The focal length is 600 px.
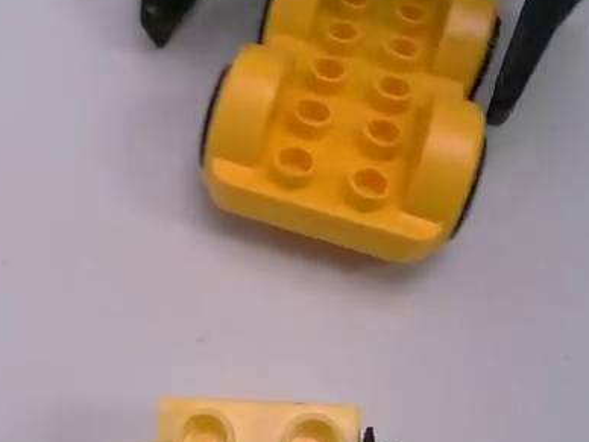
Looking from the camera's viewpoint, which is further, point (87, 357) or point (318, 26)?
point (318, 26)

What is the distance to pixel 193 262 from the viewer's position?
0.136 metres

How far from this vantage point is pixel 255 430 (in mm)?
89

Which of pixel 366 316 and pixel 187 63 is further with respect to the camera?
pixel 187 63

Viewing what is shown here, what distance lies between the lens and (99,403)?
112mm

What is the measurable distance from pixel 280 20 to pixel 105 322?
0.291 ft

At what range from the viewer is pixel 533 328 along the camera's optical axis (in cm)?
14.1

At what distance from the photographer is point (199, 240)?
0.458 feet

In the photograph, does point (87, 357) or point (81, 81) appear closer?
point (87, 357)

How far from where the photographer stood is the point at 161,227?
0.460 ft

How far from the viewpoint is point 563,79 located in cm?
20.2

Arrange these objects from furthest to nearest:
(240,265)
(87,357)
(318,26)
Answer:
(318,26), (240,265), (87,357)

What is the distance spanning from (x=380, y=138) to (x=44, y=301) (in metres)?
0.083

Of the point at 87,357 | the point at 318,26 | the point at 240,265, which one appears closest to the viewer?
the point at 87,357

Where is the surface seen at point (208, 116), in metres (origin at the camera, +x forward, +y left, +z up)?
(0.137, 0.020, 0.024)

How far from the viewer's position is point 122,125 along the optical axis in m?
0.159

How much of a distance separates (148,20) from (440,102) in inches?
3.44

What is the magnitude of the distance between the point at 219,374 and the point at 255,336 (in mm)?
12

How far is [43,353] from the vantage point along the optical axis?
4.56 inches

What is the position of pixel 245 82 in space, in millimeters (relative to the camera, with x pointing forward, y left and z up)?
(128, 11, 29)

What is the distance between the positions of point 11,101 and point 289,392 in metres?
0.109

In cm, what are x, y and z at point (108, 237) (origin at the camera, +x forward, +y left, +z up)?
(13.6, 4.4, -0.4)

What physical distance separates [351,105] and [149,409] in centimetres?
8.2
